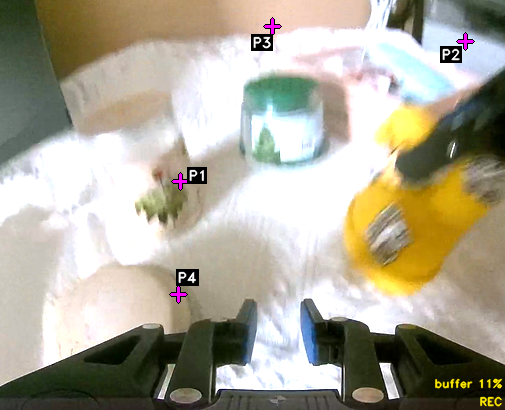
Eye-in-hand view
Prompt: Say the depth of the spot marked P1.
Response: Maybe 0.224 metres.

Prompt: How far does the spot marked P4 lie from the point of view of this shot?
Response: I'd estimate 0.166 metres.

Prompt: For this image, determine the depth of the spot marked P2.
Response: I'd say 0.342 metres.

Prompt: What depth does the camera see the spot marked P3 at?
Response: Looks like 0.417 metres.

